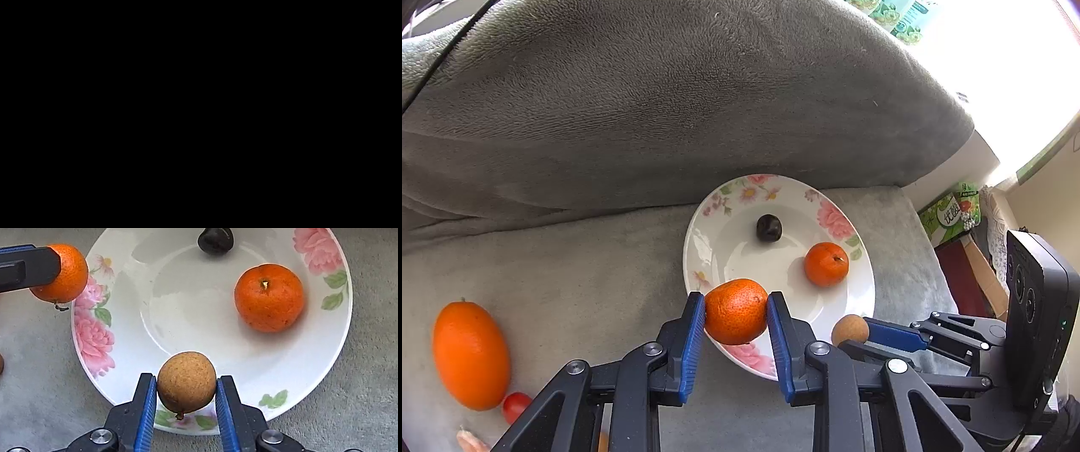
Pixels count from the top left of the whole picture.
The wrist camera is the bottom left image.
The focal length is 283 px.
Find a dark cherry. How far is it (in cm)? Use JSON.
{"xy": [215, 237], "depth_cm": 18.7}
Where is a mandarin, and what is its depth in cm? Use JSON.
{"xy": [269, 298], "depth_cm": 14.5}
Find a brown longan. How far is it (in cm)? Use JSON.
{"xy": [187, 387], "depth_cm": 11.1}
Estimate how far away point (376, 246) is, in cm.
17.6
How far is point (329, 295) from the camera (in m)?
0.15
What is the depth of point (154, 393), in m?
0.11
